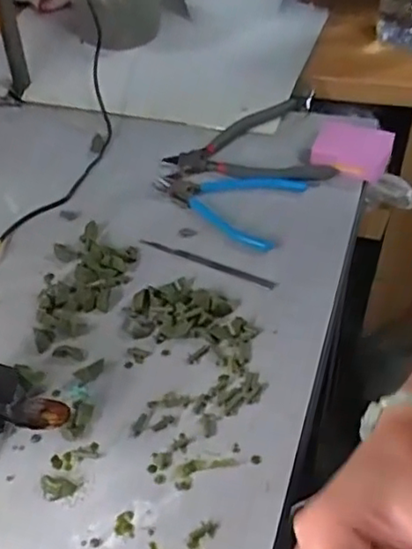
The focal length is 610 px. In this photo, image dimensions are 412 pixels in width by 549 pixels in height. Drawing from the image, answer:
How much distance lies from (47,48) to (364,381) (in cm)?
76.6

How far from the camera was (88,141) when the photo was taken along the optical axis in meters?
0.74

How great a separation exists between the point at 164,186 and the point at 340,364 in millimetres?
588

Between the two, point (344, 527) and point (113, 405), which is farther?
point (113, 405)

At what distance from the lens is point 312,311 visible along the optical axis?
53.4cm

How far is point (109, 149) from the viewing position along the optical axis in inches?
29.25

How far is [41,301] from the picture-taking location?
554 mm

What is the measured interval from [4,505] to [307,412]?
23.3cm

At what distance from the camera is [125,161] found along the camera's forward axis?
28.42 inches

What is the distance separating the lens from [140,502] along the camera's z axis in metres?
0.41

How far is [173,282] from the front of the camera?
55.9 centimetres

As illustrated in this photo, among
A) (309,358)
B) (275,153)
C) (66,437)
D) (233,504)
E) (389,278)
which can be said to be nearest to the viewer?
(233,504)

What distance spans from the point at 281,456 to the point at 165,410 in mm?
96

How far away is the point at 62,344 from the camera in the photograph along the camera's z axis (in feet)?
1.70

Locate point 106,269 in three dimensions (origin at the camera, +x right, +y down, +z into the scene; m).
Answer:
(-0.094, -0.004, 0.577)

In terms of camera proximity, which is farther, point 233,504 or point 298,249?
point 298,249

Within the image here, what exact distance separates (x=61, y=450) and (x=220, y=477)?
0.12 meters

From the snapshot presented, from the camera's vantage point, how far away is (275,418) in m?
0.45

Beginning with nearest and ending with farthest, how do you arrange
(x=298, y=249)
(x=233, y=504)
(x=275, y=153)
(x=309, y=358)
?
(x=233, y=504)
(x=309, y=358)
(x=298, y=249)
(x=275, y=153)

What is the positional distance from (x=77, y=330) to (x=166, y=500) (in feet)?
0.59

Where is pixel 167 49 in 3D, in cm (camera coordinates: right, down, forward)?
(-5.2, -29.0, 84.6)

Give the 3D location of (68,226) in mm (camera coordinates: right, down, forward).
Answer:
(-143, -47, 636)

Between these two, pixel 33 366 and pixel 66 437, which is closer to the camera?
pixel 66 437
